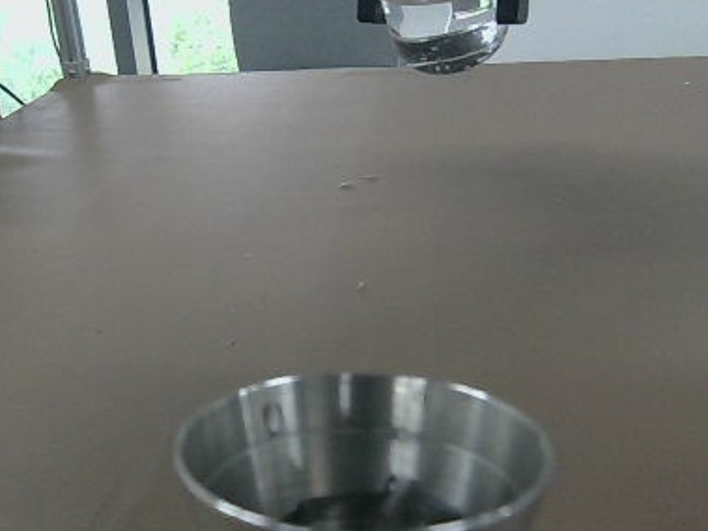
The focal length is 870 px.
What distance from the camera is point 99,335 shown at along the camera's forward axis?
56.2 cm

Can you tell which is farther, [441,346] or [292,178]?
[292,178]

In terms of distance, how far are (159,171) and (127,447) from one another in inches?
18.53

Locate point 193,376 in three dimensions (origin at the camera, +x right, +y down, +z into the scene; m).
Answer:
(-0.096, 0.066, 0.512)

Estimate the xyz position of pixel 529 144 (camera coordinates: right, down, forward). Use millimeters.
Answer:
(175, -121, 888)

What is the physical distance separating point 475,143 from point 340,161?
14.3 cm

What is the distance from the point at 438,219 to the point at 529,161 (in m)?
0.167

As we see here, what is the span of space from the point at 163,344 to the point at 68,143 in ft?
1.703

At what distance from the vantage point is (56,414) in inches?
18.95

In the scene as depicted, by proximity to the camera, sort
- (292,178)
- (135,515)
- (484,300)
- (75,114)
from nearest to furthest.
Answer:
(135,515) → (484,300) → (292,178) → (75,114)

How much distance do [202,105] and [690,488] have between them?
33.22 inches

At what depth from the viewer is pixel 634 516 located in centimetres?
39.5

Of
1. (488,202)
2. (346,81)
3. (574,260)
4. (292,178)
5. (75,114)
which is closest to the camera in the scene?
(574,260)

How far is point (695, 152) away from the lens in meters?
0.844

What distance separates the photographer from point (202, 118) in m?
1.056

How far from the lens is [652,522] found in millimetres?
391

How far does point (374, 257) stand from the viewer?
65.8 cm

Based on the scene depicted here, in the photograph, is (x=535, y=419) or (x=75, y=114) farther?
(x=75, y=114)

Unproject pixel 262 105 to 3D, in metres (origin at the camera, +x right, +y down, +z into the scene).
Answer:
(-0.116, -0.203, 1.097)

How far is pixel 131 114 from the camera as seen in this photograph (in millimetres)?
1084

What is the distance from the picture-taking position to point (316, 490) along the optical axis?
13.2 cm

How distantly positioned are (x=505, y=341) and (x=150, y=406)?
0.216 m

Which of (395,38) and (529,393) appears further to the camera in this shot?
(529,393)
